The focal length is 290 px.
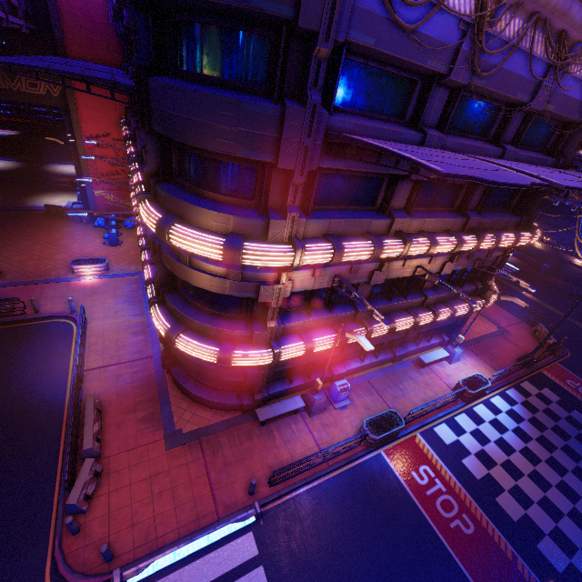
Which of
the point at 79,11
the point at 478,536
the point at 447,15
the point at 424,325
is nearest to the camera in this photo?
the point at 447,15

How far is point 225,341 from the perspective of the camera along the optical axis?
11.7 metres

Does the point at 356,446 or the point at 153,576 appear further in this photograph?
the point at 356,446

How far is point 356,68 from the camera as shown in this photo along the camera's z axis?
27.6 ft

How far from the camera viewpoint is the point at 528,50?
31.3 ft

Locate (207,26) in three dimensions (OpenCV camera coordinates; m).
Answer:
(-2.07, -6.59, 7.25)

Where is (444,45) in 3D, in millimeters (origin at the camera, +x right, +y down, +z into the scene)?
(4439, -7126, 8430)

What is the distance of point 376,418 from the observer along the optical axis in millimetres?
14781

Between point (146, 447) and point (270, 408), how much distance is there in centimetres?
552

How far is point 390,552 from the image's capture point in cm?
1109

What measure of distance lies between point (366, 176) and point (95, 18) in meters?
24.8

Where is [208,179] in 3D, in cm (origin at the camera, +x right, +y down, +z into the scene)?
(-261, -353, 923)

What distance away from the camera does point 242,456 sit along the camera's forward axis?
12828 millimetres

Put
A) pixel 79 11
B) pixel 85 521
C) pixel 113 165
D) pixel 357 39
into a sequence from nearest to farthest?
pixel 357 39 → pixel 85 521 → pixel 79 11 → pixel 113 165

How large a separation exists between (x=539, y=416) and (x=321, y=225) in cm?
1925

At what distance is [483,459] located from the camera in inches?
589

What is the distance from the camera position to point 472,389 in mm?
17578

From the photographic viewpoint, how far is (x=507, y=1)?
7949 millimetres

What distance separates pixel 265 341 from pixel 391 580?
9.63 metres

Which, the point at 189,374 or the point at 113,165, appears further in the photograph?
the point at 113,165

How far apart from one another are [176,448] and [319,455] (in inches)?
251

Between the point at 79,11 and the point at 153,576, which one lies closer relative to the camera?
the point at 153,576

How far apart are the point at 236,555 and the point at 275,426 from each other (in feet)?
16.3
